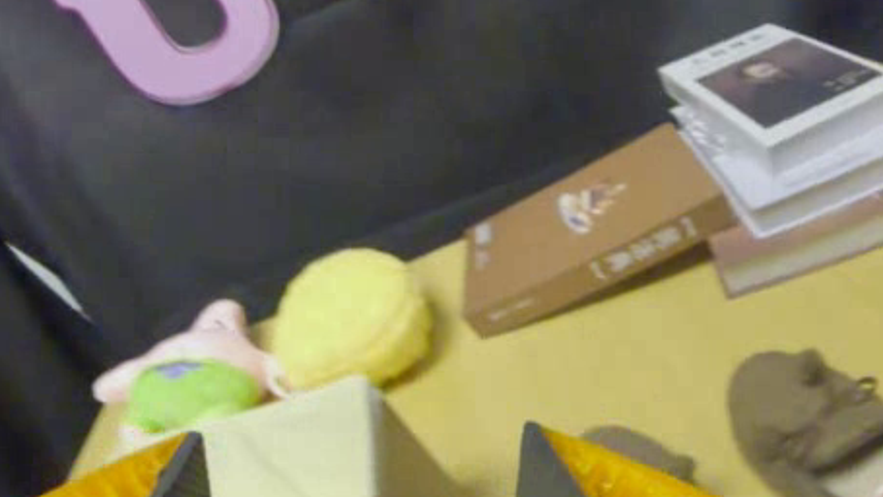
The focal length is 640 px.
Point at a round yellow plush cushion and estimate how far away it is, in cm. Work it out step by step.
Position in the image: (356, 307)
Endpoints: (273, 322), (430, 313)
Apparent size = sqrt((430 - 273)^2 + (322 - 313)^2) = 157 px
Actual size: about 15.0 cm
Depth = focal length * actual size / apparent size = 640 * 15.0 / 157 = 61.1 cm
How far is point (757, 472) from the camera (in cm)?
28.3
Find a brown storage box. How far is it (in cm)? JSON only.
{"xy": [631, 210], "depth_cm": 54.9}
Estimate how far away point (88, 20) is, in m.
0.864
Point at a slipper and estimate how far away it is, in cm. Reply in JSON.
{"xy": [847, 457], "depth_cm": 21.8}
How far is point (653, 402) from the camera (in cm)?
40.1
